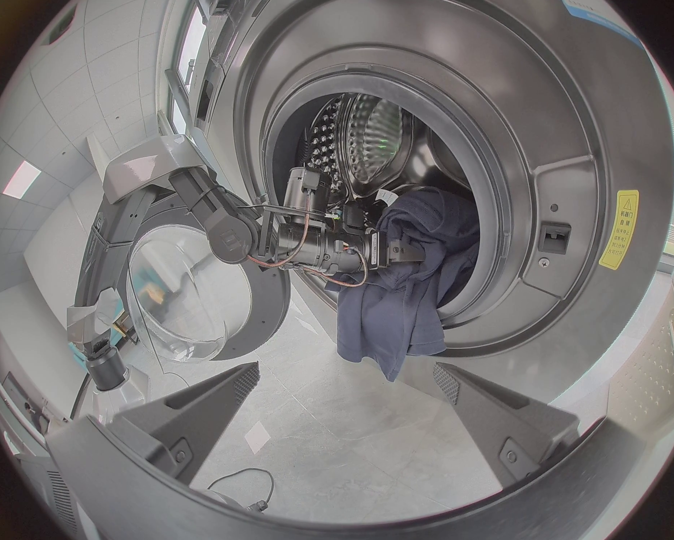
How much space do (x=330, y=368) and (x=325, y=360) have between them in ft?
0.14

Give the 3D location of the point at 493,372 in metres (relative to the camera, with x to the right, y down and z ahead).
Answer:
(0.213, 0.141, 0.187)

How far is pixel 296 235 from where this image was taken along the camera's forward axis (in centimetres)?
20.9

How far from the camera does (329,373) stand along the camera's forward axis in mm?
589

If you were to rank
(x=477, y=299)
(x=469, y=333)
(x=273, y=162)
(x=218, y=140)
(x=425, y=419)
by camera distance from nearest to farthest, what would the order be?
(x=477, y=299)
(x=469, y=333)
(x=273, y=162)
(x=218, y=140)
(x=425, y=419)

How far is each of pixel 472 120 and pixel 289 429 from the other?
73.4 cm

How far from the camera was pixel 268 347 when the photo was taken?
806mm

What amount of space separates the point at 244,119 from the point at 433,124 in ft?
0.82

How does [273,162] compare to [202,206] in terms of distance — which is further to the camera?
[273,162]

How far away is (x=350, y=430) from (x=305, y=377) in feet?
0.83

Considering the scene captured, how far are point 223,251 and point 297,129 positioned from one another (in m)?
0.18

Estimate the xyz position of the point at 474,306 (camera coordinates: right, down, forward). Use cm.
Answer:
(14.0, 3.7, 16.2)

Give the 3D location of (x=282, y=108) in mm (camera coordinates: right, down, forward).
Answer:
(-59, -172, 157)

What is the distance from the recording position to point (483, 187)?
0.10m

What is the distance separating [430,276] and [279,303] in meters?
0.31

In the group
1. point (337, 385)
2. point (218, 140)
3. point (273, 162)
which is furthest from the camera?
point (337, 385)

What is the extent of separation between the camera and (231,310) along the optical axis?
1.229ft

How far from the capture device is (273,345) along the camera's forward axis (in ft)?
2.64

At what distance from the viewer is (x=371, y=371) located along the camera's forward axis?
53.7 cm

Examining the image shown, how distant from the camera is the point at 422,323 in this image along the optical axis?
221mm

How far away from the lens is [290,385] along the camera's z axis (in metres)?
0.60

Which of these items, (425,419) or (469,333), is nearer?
(469,333)

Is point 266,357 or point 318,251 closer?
point 318,251
